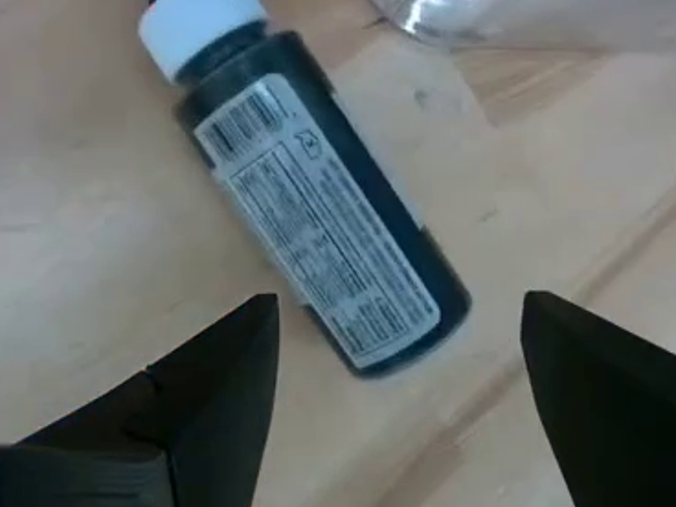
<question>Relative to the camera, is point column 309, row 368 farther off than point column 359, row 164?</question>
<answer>Yes.</answer>
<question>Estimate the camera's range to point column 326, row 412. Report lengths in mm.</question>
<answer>Approx. 156 millimeters.</answer>
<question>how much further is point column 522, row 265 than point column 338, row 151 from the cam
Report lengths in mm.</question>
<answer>Approx. 52 millimeters.</answer>
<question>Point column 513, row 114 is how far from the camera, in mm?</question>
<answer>Approx. 178 millimeters.</answer>
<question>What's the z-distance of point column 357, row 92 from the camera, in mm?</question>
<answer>Approx. 163 millimeters.</answer>
